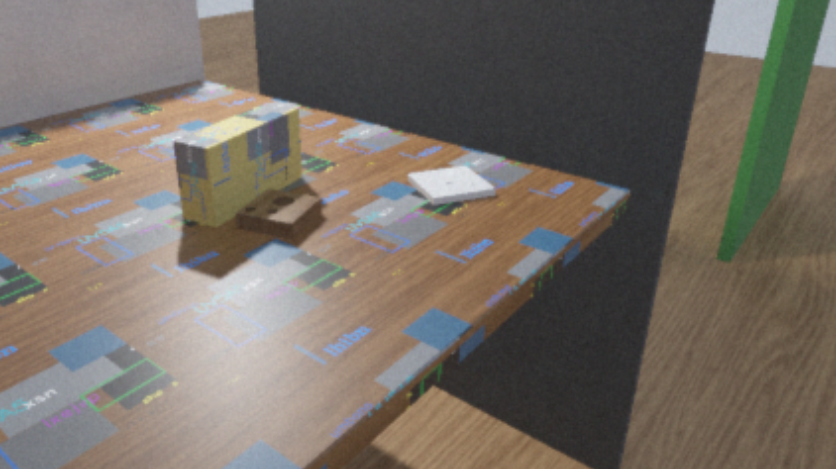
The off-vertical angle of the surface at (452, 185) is 89°.
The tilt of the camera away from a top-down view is 62°.
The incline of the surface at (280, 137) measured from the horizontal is 90°.
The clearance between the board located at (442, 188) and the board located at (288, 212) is 13cm.
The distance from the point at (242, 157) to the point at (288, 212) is 9cm.
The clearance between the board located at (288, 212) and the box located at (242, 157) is 1cm.
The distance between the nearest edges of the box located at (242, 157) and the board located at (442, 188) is 14cm.
